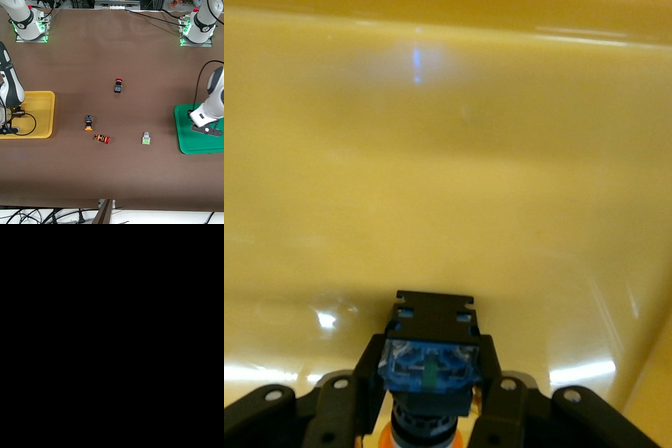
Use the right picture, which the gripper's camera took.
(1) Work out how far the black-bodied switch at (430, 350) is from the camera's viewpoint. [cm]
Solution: 12.5 cm
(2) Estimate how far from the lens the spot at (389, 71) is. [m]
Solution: 0.109 m
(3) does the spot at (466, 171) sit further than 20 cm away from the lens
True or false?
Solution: false
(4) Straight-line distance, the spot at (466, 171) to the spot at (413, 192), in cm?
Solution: 2.0 cm
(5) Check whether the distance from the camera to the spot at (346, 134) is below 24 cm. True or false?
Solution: true
